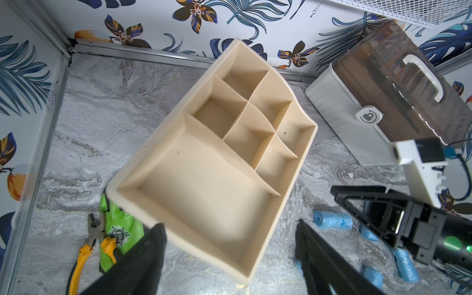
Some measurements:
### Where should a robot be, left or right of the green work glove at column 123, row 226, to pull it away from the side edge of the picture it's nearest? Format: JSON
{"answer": "right"}

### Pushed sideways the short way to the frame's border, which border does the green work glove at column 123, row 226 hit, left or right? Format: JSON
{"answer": "left"}

